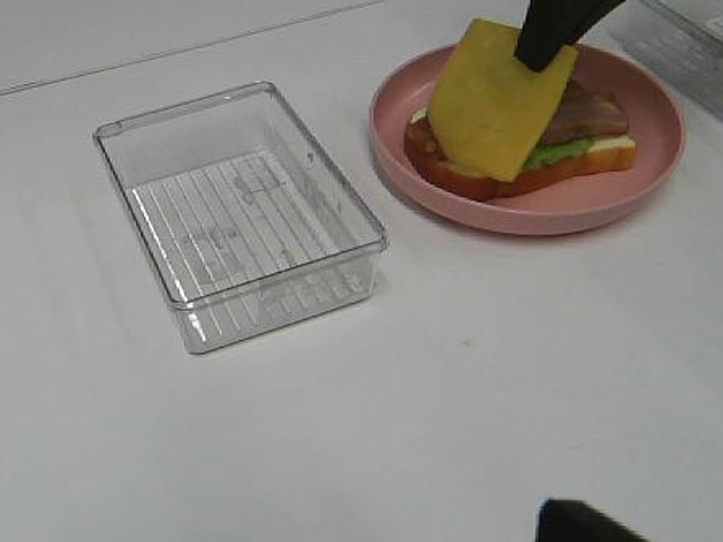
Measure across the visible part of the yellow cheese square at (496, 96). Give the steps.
Real span: about 7.9 cm
Endpoints: (441, 72), (549, 120)
Span in the image = sqrt((549 - 441)^2 + (120 - 72)^2) = 118 px
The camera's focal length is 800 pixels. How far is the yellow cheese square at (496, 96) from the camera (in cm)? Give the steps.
Depth = focal length * real span / span in the image = 800 * 7.9 / 118 = 53.6 cm
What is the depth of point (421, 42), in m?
0.68
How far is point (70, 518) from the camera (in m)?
0.41
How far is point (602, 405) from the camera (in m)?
0.43
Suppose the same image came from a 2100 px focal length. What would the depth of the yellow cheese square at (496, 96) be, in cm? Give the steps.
Depth = focal length * real span / span in the image = 2100 * 7.9 / 118 = 140.6 cm
